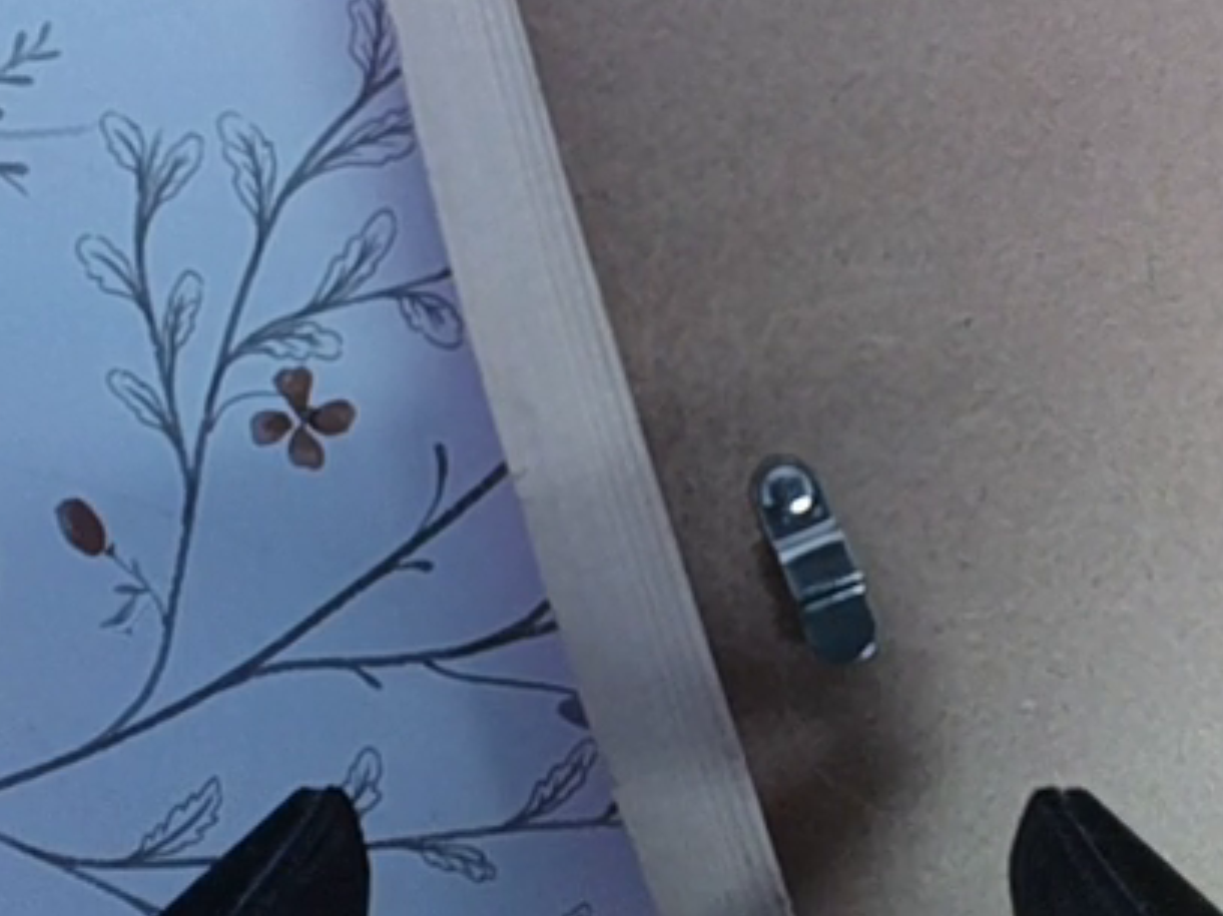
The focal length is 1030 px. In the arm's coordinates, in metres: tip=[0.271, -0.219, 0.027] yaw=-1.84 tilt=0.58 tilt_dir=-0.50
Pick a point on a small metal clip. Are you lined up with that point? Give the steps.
Small metal clip: at (794, 512)
Spot straight below the gripper: (681, 824)
Error right in the picture ≈ 0.013 m
Error up in the picture ≈ 0.034 m
Picture right, in the arm's axes = (cos(yaw), sin(yaw)) = (cos(-1.84), sin(-1.84)) = (-0.266, -0.964)
Picture up, in the arm's axes = (-sin(yaw), cos(yaw)) = (0.964, -0.266)
Move = error right · picture right + error up · picture up = 0.013 · (-0.266, -0.964) + 0.034 · (0.964, -0.266) = (0.029, -0.022) m
Target = tip + move = (0.271, -0.219) + (0.029, -0.022) = (0.300, -0.241) m
Length of the move = √(0.029² + (-0.022)²) = 0.036 m
Lined up (within 0.02 m)? 0.036 ≥ 0.02, so no
